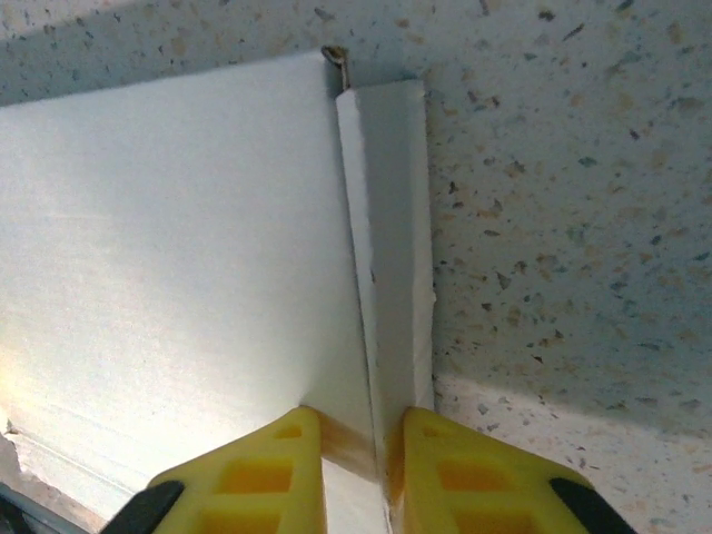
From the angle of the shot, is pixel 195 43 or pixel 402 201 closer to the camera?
pixel 402 201

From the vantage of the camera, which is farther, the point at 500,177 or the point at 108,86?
the point at 108,86

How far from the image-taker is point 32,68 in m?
0.129

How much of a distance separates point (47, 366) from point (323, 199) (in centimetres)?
15.6

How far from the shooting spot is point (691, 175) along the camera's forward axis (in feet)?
0.221

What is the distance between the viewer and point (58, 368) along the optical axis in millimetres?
162

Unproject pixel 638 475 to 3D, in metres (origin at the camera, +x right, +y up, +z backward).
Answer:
(0.060, -0.044, -0.093)

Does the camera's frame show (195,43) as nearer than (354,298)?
No

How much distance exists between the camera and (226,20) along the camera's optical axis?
9.3 centimetres

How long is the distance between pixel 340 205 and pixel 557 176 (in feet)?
0.127

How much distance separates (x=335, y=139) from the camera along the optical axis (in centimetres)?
6.6

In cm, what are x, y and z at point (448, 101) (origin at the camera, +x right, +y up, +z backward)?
(1.7, 3.1, -7.9)

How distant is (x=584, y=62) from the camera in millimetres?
68

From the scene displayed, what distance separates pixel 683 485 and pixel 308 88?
0.347ft

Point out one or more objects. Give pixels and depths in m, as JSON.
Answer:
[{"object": "narrow folded side wall", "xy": [388, 224], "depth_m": 0.075}, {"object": "broad white panel", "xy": [166, 245], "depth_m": 0.097}]

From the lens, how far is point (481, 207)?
0.278 feet

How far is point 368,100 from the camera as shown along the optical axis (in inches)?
2.56

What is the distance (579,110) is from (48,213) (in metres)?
0.128
